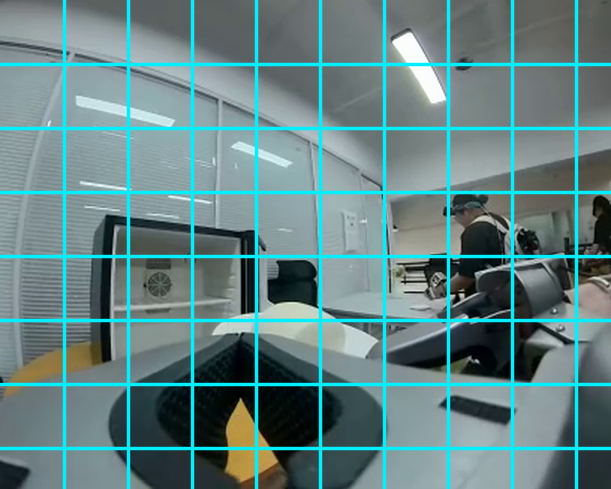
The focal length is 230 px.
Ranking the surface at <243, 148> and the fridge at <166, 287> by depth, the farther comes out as the surface at <243, 148>.
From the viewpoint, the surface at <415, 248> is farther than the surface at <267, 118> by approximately 255 cm.
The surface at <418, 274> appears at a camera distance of 378 cm.
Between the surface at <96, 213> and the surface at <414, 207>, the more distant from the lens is the surface at <414, 207>.
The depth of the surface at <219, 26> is 147 cm.
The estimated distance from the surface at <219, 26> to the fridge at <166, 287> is 239 cm.
